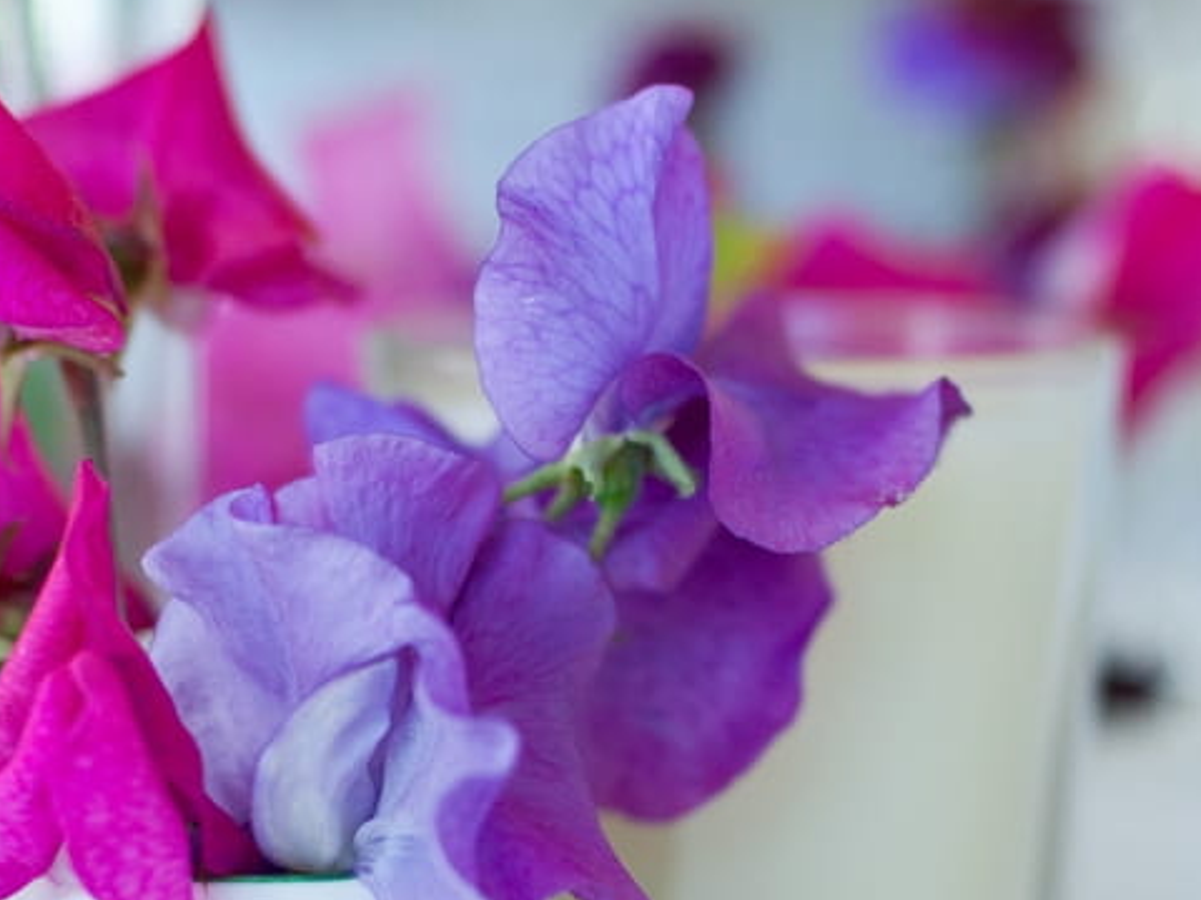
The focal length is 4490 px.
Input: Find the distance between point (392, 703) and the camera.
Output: 35.9 cm
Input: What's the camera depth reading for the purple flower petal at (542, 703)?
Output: 36.7 cm
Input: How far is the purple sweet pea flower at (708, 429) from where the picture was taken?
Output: 37.8 cm
